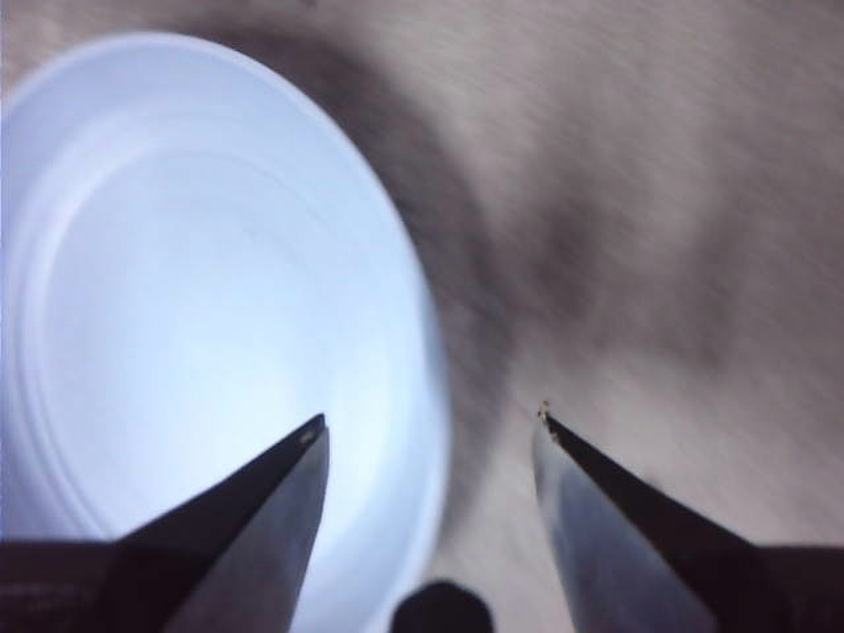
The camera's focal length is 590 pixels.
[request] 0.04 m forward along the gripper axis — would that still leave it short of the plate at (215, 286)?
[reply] yep
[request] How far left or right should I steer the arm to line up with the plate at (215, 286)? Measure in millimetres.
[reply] left: 73 mm
